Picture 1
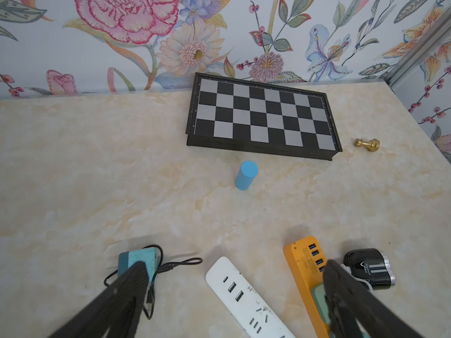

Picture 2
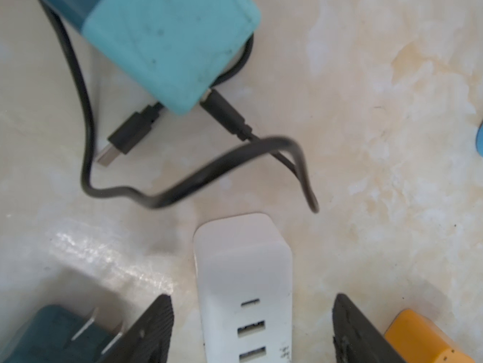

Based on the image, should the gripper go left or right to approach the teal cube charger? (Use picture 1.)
left
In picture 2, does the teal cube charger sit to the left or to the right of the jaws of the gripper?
left
